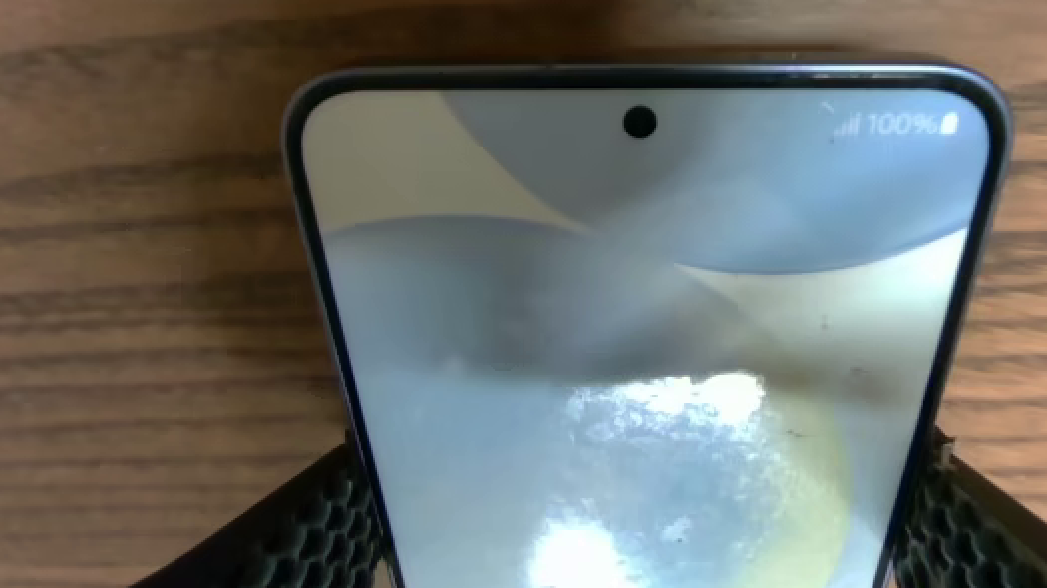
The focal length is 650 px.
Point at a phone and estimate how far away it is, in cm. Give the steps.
Position in the image: (643, 254)
Endpoints: (332, 341), (956, 334)
Span in the image = √((956 − 332)² + (341 − 334)²) = 624 px
Actual span ≈ 7.2 cm
Depth = focal length × actual span ÷ span in the image = 650 × 7.2 ÷ 624 = 7.5 cm
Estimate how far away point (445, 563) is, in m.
0.09
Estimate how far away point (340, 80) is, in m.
0.06
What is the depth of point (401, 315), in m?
0.07
